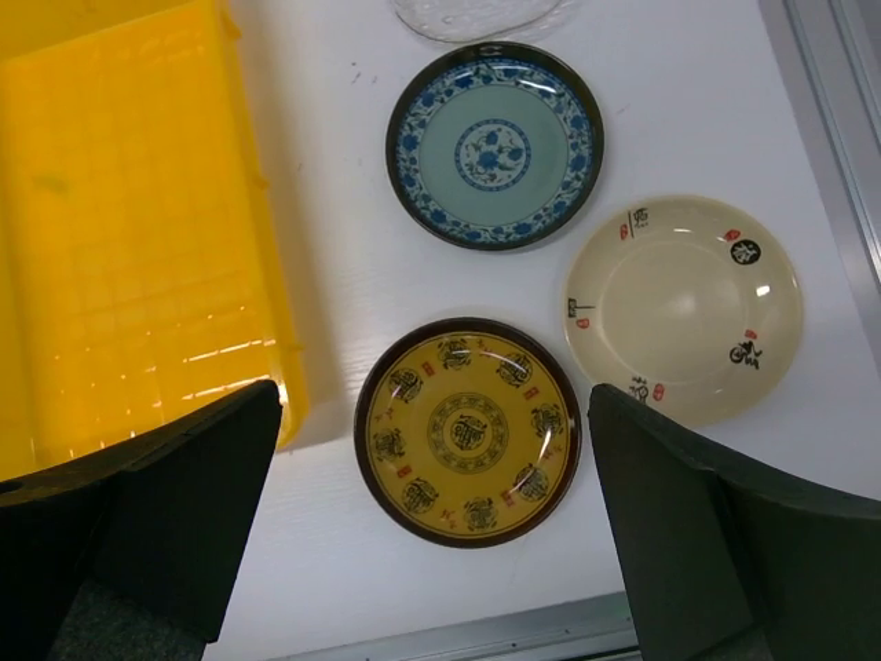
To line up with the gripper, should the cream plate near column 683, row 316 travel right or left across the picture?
Left.

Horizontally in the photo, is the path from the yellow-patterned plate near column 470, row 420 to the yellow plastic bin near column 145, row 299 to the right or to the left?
Left.

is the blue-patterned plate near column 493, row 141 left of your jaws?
No.

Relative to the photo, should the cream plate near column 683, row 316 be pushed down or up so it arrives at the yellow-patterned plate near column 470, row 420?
Down.

